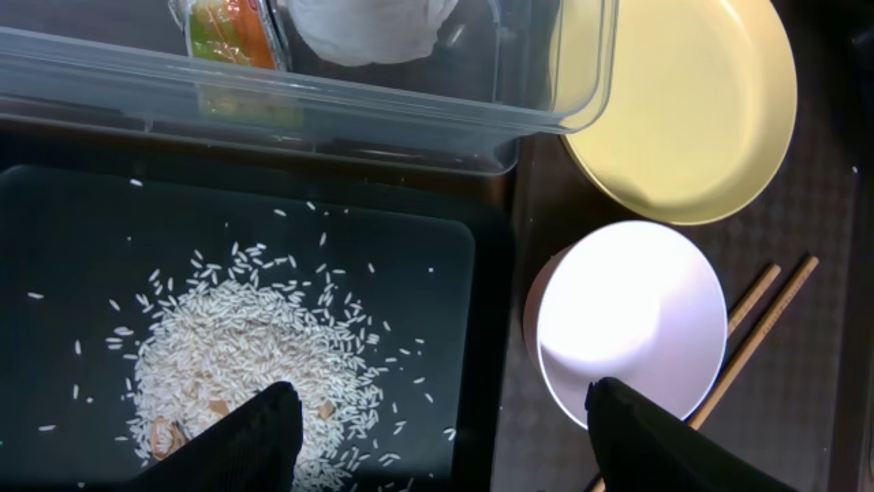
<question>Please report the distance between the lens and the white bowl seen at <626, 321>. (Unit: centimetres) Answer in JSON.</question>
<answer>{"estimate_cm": 28.7}</answer>
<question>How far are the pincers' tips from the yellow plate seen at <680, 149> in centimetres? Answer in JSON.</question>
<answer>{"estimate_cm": 28.3}</answer>
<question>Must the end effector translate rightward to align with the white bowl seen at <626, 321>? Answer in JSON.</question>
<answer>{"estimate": true}</answer>
